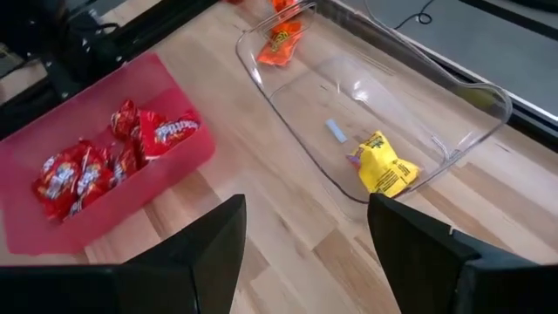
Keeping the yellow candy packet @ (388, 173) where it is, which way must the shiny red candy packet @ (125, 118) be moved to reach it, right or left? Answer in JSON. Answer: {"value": "right"}
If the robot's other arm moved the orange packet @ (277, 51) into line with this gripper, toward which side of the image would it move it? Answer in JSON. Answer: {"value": "right"}
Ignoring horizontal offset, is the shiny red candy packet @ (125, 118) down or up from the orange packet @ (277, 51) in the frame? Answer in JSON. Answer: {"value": "down"}
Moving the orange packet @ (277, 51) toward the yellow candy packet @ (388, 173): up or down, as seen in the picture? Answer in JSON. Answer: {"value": "down"}
